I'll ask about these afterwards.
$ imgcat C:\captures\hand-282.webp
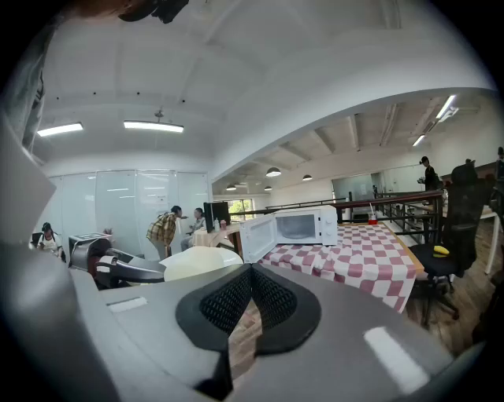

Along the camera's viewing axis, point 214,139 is 3.53m out.
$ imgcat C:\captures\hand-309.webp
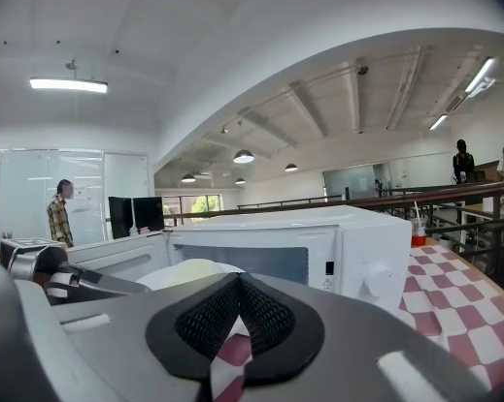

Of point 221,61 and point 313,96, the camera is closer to point 221,61.
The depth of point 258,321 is 0.08m.
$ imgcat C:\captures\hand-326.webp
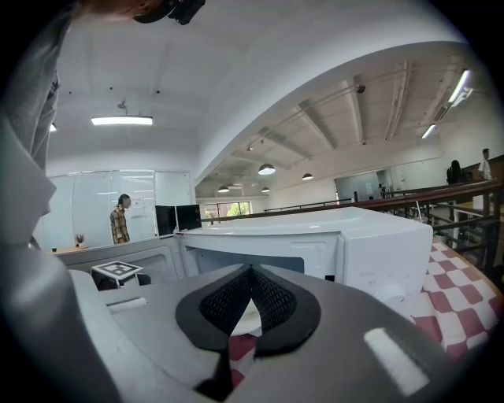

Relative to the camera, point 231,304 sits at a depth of 0.07m.
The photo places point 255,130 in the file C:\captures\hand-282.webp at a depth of 2.27m.
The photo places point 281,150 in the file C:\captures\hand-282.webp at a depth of 4.57m.
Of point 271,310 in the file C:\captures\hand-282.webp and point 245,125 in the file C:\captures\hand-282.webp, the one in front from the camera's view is point 271,310 in the file C:\captures\hand-282.webp.
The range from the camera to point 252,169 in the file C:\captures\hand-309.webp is 5.55m.
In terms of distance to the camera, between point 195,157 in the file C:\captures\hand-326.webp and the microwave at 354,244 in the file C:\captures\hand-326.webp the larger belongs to point 195,157 in the file C:\captures\hand-326.webp.
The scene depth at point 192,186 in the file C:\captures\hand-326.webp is 3.15m.
